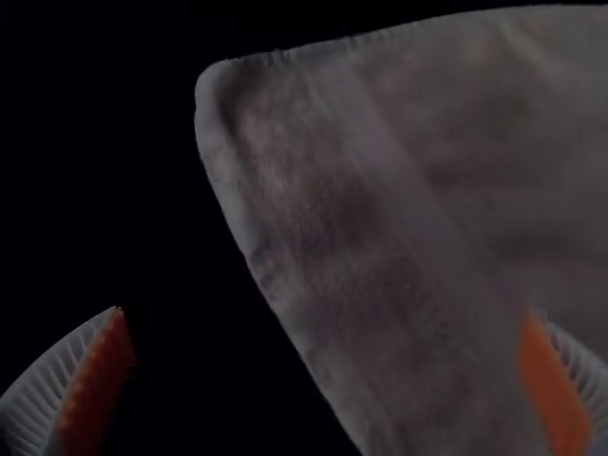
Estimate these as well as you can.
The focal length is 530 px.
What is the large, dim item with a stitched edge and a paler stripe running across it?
A cloth, probably a towel
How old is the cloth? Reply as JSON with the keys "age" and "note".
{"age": null, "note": "The photo doesn't show how old the cloth is, so I can't tell."}
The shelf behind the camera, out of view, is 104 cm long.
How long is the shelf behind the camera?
The shelf is 104 cm long.
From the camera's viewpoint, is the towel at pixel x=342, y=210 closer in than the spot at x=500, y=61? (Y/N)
Y
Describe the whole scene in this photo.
A greyish-pink cloth with a paler band lies on a very dark surface, with one rounded corner in view. The lighting is dim, and a gripper's ribbed, pale fingers with orange pads show at the lower left and lower right.
